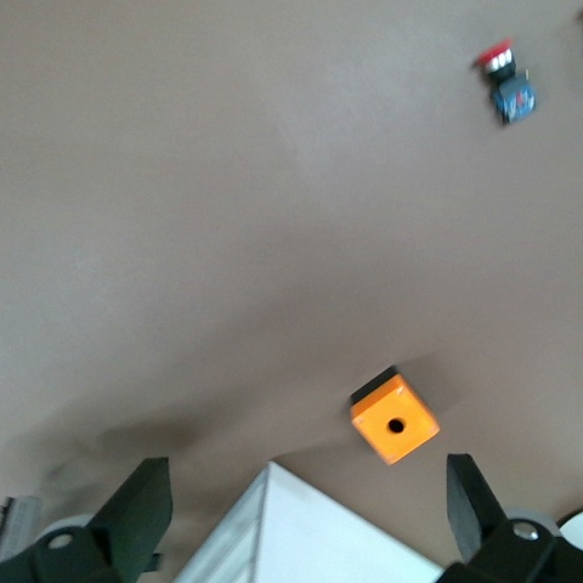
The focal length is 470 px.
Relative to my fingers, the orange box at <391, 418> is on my right.
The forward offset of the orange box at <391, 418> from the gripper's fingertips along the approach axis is 37.0 centimetres.
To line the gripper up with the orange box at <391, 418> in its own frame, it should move 7.5 centimetres right and 12.9 centimetres down.
